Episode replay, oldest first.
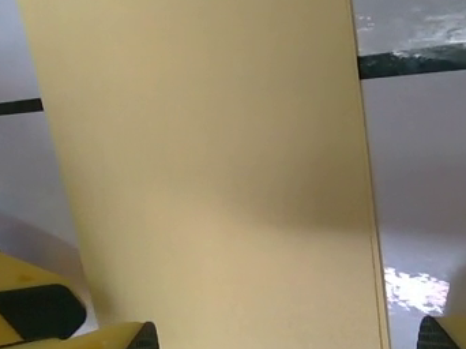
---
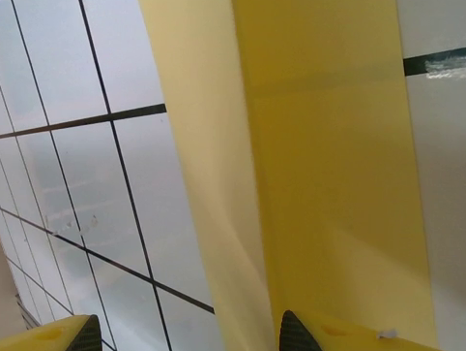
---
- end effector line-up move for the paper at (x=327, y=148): right 4.0 centimetres, up 3.4 centimetres
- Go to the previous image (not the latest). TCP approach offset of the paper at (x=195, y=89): 4.3 centimetres
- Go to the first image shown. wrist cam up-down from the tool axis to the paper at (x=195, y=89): up 3.2 centimetres
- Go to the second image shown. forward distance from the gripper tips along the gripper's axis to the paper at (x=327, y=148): 3.6 centimetres
